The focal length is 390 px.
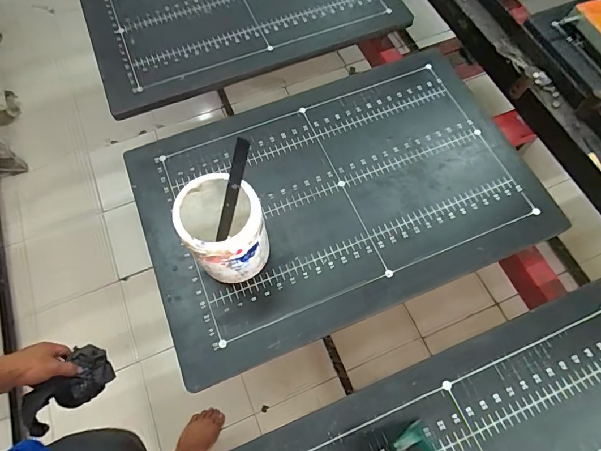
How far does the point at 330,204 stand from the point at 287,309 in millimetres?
178

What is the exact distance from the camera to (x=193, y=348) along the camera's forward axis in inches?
20.58

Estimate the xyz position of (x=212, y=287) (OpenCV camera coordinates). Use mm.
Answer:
(-126, 89, 554)

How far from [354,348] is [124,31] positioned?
111.4cm

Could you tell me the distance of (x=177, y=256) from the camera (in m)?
0.574

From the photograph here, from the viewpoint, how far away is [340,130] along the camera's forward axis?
0.669 metres

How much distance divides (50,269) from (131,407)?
814mm

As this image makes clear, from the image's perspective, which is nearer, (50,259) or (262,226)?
(262,226)

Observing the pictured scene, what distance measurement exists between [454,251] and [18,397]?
72.2 cm

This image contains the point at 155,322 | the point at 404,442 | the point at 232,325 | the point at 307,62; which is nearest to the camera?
the point at 404,442

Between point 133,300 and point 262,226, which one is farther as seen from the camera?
point 133,300

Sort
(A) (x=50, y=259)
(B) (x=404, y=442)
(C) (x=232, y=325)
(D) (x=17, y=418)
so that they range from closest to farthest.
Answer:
(B) (x=404, y=442), (C) (x=232, y=325), (D) (x=17, y=418), (A) (x=50, y=259)

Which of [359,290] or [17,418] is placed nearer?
[359,290]

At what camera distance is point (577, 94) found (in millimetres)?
736

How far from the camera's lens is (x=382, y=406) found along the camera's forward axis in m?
0.489

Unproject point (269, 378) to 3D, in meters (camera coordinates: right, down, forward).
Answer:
(-0.103, 0.509, 1.295)

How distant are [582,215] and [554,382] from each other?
1356 millimetres

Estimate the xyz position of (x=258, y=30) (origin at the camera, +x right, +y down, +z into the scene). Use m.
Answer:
(-0.080, -0.376, 0.751)

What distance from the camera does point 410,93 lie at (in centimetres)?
68.9

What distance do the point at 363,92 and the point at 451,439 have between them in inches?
21.63

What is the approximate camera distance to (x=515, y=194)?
60.8 centimetres

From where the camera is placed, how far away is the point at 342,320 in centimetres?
53.5

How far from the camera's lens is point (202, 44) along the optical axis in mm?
741
